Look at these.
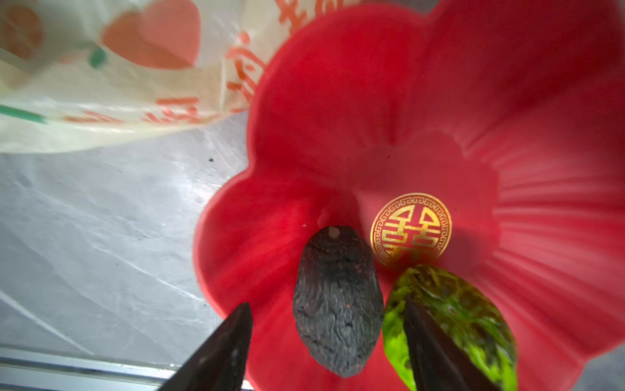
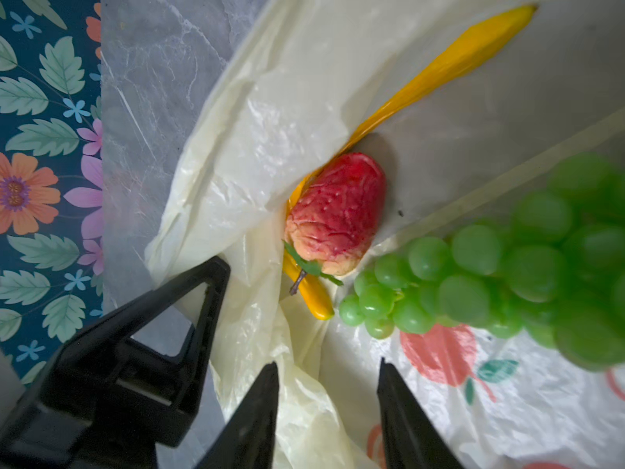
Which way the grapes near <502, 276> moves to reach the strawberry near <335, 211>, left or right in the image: left.
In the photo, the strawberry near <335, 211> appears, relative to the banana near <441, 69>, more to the left.
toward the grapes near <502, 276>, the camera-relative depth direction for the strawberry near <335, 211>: closer
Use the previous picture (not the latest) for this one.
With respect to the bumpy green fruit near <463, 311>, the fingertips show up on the left side of the frame.
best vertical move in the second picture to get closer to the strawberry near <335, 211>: up
